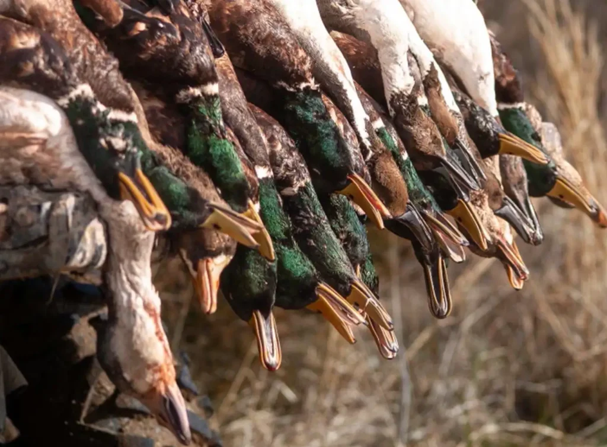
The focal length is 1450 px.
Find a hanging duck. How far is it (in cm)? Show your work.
Pixel: (317, 224)
Edges: (253, 105), (393, 354)
Size in pixels = sqrt((393 - 253)^2 + (354 - 105)^2) = 286 px
Actual size: about 22.5 cm
Distance = focal length * actual size / size in pixels = 1450 * 22.5 / 286 = 114.1 cm
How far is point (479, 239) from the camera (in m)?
1.287
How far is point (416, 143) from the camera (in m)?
1.246
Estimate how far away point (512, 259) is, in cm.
134.9
